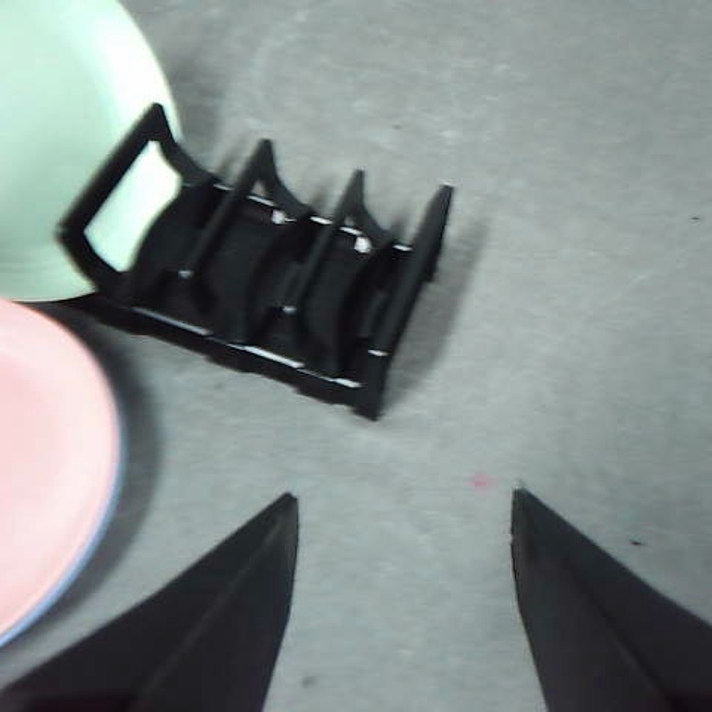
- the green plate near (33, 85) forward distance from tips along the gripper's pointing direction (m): 0.31
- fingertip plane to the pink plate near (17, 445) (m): 0.21
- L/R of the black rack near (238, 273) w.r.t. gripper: left
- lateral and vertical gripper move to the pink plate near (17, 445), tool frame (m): left 0.21; down 0.10
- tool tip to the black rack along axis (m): 0.29
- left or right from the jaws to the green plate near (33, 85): left
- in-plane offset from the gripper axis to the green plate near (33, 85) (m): left 0.21; up 0.08
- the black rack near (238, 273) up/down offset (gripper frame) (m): down 0.03
